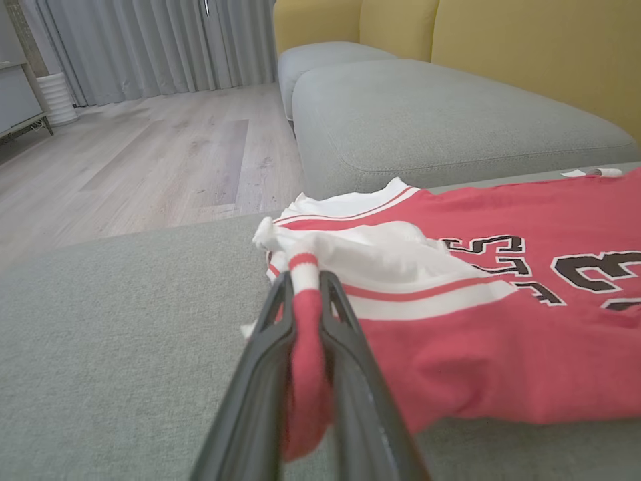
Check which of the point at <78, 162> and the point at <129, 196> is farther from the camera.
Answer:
point at <78, 162>
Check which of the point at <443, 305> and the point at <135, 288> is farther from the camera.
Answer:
point at <135, 288>
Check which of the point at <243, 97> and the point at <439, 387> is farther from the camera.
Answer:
point at <243, 97>
